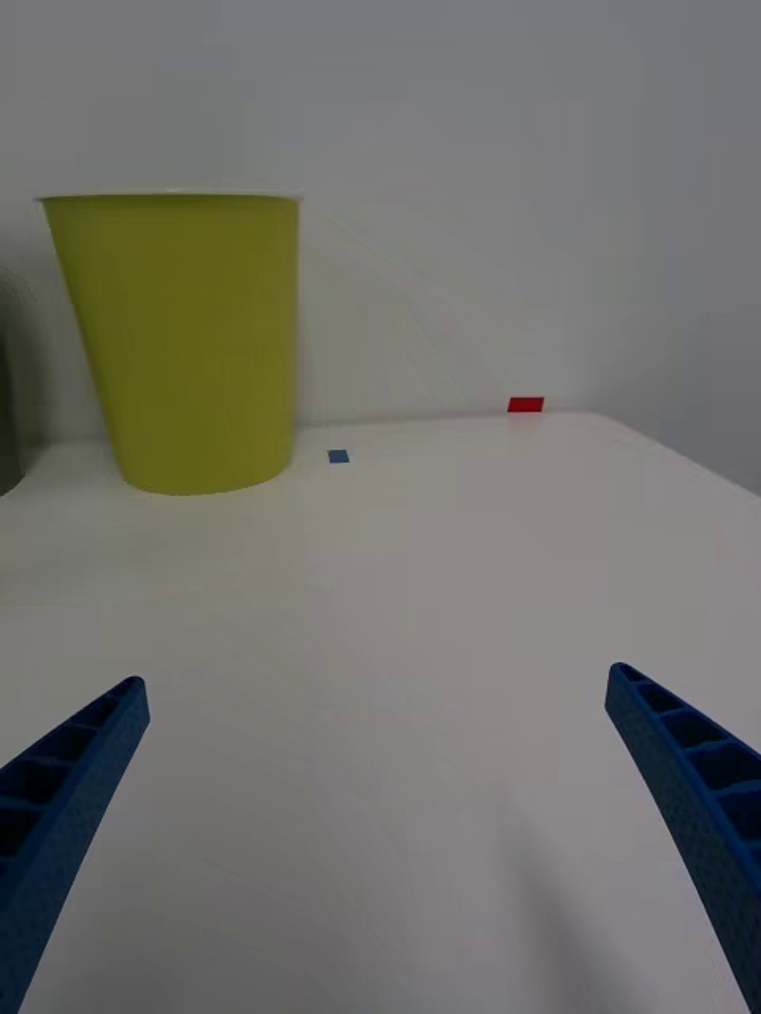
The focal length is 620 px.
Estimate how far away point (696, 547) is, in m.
0.434
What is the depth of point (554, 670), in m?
0.316
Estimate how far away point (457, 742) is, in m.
0.273
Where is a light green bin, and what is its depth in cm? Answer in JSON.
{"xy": [183, 347], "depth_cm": 46.4}
